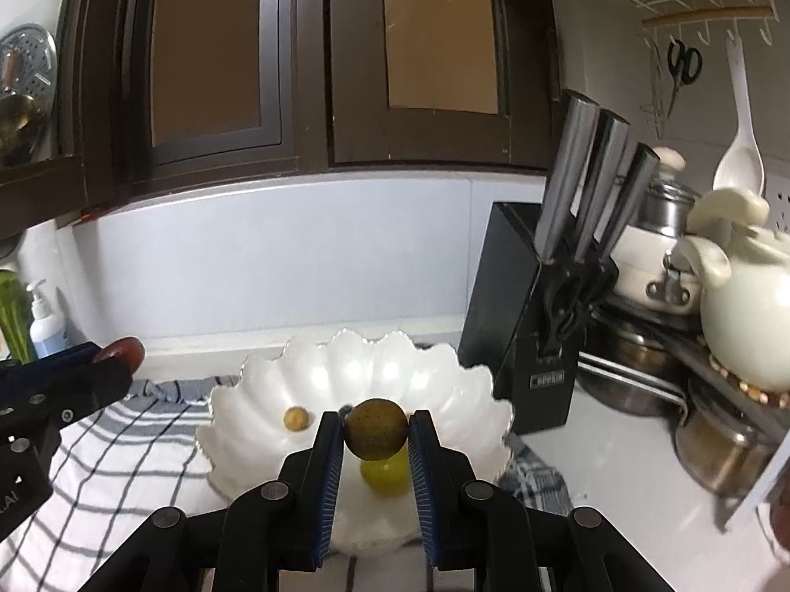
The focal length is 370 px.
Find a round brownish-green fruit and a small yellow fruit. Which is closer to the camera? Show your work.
Round brownish-green fruit: at (375, 427), depth ≈ 11.7 cm
Small yellow fruit: at (388, 478), depth ≈ 27.8 cm
Depths: 11.7 < 27.8
Closer: round brownish-green fruit
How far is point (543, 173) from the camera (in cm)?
49.7
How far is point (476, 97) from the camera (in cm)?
45.4
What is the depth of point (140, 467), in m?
0.317
